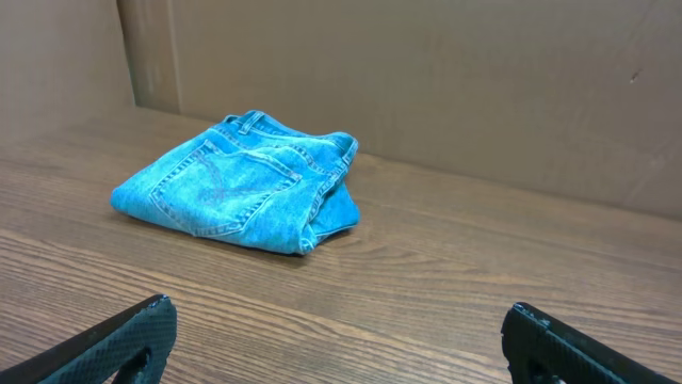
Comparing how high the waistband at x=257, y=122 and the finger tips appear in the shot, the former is higher.
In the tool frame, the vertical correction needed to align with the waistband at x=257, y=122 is 6 cm down.
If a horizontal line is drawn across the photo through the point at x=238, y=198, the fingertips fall below it.
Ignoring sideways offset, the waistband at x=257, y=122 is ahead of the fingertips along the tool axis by 42 cm.
